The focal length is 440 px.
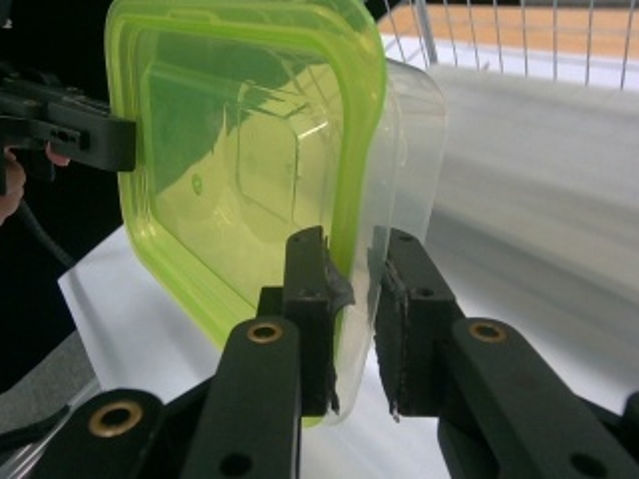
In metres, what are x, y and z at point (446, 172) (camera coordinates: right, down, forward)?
(0.106, -0.056, 0.366)

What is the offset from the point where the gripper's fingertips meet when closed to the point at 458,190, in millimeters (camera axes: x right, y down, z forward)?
(104, -46, 236)

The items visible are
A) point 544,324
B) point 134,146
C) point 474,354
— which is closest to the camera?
point 474,354

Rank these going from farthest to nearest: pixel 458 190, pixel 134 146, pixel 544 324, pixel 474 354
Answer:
pixel 458 190 > pixel 544 324 > pixel 134 146 > pixel 474 354

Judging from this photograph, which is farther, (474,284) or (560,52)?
(560,52)

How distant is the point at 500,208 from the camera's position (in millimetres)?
322

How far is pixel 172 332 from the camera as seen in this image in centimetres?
37.7

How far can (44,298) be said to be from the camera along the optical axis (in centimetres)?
120.1

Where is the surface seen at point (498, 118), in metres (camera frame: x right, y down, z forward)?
(0.156, -0.105, 0.380)

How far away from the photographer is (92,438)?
0.048 m

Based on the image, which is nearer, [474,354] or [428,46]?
[474,354]

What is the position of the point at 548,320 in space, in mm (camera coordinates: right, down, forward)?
(137, 48, 261)

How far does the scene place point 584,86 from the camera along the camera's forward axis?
0.359 meters

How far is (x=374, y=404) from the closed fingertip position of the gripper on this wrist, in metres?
0.188

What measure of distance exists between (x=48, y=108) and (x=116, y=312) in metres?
0.279

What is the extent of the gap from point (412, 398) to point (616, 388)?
209mm

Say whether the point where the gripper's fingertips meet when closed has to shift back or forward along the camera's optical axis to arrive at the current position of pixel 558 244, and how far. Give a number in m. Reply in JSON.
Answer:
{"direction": "forward", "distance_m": 0.172}

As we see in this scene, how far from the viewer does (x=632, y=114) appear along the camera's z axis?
0.323m

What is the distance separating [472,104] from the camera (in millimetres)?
404

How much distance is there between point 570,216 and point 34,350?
1448mm

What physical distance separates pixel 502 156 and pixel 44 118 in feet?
1.033

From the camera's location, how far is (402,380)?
76mm

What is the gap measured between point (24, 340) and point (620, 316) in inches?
56.88

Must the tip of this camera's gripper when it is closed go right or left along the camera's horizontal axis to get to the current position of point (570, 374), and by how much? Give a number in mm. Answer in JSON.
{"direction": "right", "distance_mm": 130}

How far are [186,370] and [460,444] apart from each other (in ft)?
1.035

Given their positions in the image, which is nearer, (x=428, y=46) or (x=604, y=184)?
(x=604, y=184)

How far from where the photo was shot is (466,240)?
1.044 feet
